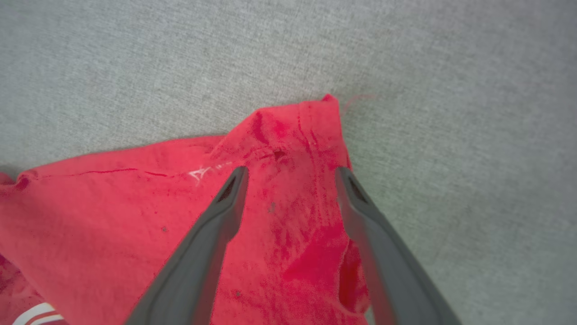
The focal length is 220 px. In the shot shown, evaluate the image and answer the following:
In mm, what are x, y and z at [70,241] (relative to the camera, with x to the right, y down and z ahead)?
(-144, 54, 140)

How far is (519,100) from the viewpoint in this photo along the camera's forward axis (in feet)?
0.362

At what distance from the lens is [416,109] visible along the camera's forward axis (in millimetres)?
114

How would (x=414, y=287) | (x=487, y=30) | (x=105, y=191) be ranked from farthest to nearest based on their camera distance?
(x=105, y=191) → (x=487, y=30) → (x=414, y=287)

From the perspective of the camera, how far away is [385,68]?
113 mm

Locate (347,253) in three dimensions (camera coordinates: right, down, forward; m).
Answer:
(0.033, 0.051, 0.119)

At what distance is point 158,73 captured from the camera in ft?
0.406

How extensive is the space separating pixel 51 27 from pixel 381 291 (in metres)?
0.220

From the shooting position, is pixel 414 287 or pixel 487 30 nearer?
pixel 414 287

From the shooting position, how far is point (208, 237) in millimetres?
70

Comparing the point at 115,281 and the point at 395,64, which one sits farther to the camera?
the point at 115,281

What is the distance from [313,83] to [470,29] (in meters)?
0.084

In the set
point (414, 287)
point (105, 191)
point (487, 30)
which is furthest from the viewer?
point (105, 191)

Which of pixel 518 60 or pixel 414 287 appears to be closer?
pixel 414 287

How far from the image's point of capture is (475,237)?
12.1 cm

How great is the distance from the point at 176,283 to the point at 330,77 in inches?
4.28

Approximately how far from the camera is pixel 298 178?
0.119 meters

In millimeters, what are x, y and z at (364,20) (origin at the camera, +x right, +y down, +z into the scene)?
(40, -71, 111)

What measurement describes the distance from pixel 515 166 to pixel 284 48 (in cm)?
14.0

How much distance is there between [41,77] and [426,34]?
0.229 m

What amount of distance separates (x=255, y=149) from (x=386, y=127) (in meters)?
0.071

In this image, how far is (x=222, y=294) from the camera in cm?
13.4

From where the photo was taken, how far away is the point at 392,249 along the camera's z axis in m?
0.068
